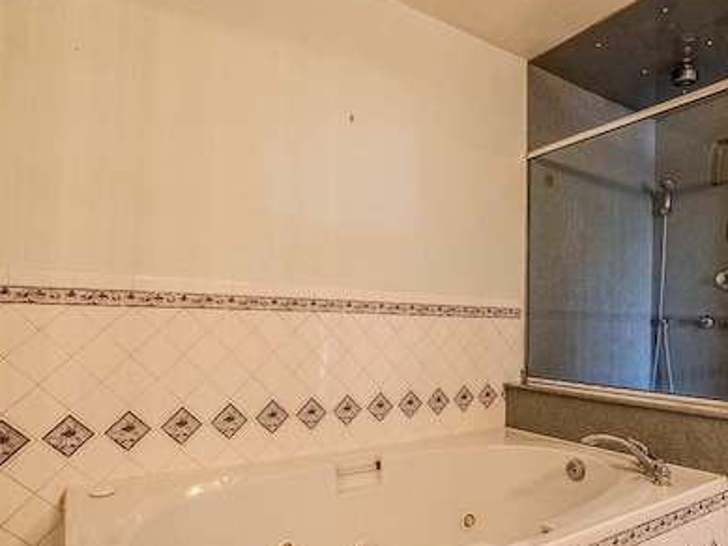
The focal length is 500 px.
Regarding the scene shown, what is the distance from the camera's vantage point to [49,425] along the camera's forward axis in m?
1.45

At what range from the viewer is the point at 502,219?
7.56ft

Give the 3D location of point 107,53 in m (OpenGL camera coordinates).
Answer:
(-0.72, 0.62, -1.61)

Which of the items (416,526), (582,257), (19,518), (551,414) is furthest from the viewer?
(582,257)

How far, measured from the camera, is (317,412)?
1.78 metres

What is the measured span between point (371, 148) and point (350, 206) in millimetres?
247

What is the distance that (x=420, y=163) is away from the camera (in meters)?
2.09

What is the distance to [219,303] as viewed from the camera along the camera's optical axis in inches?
65.6

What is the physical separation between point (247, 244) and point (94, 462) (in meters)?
0.77

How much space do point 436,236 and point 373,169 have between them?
0.39m

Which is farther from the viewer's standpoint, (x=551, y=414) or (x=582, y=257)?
(x=582, y=257)

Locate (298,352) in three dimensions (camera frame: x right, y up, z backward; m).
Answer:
(-0.22, -0.28, -1.77)

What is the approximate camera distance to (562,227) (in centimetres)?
244

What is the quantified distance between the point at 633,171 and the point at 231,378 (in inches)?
85.2

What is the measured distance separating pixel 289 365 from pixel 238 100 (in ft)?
2.93

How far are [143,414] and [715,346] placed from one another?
218 cm

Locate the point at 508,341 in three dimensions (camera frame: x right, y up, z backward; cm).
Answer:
(68, -32, -227)

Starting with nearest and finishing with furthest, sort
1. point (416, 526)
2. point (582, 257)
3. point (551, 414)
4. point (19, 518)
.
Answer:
point (19, 518) → point (416, 526) → point (551, 414) → point (582, 257)

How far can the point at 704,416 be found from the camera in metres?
1.48

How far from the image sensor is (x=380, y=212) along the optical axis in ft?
6.51

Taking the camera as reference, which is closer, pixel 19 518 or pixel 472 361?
pixel 19 518

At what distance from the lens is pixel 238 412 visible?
1.66 metres

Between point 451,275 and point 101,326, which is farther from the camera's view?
point 451,275
